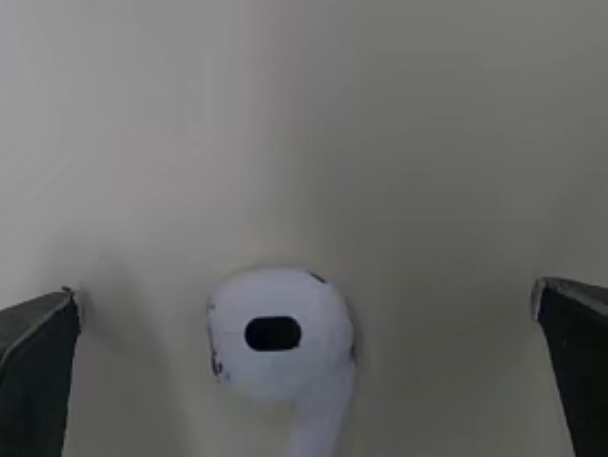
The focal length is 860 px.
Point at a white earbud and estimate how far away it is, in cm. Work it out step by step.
Location: (279, 324)
Opposite edges: (229, 385), (354, 385)
Span in pixels = 354 - 229 = 125 px
True span ≈ 1.5 cm
Depth = focal length · true span / span in pixels = 860 · 1.5 / 125 = 10.3 cm
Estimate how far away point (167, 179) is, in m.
0.098
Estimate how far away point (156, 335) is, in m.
0.102
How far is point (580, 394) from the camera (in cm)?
8.9
